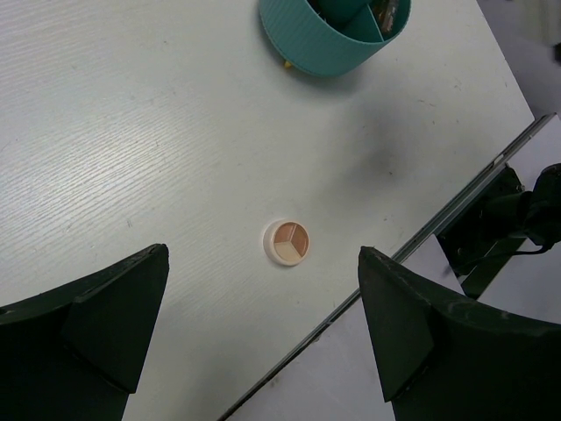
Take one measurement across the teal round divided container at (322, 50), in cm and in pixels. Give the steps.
Actual size ≈ 13.3 cm
Edge pixels: (269, 38), (394, 38)
Apparent size = 394 − 269 = 125 px
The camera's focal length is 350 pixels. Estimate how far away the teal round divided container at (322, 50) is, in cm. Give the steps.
Distance from the camera = focal length × actual size ÷ apparent size = 350 × 13.3 ÷ 125 = 37.2 cm
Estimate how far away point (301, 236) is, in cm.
37.1
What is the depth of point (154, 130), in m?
0.34
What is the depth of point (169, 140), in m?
0.34
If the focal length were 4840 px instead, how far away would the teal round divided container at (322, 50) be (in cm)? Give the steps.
Distance from the camera = focal length × actual size ÷ apparent size = 4840 × 13.3 ÷ 125 = 515.0 cm
